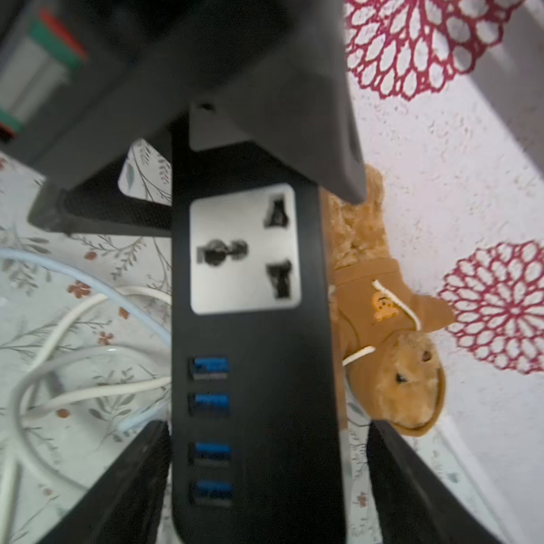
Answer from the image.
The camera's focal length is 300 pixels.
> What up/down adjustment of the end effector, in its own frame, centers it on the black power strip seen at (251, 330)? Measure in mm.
up: 32
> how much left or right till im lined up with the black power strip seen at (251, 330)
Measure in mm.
left: 6
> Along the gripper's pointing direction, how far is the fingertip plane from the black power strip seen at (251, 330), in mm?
10
